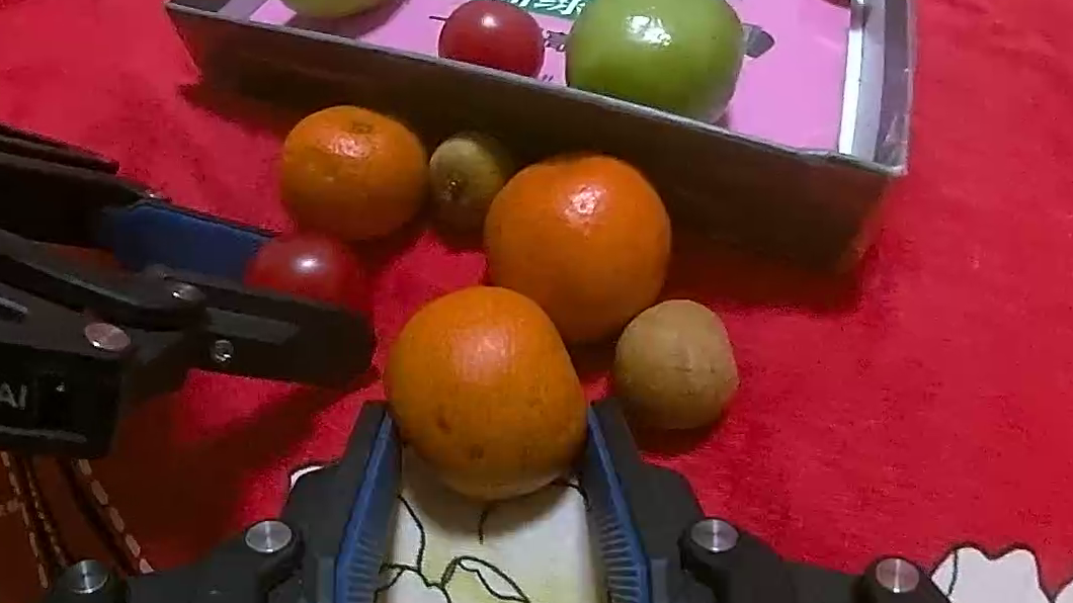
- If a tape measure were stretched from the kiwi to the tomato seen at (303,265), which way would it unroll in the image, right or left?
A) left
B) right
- A) left
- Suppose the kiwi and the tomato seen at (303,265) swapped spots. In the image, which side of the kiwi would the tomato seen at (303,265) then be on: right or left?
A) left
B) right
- B) right
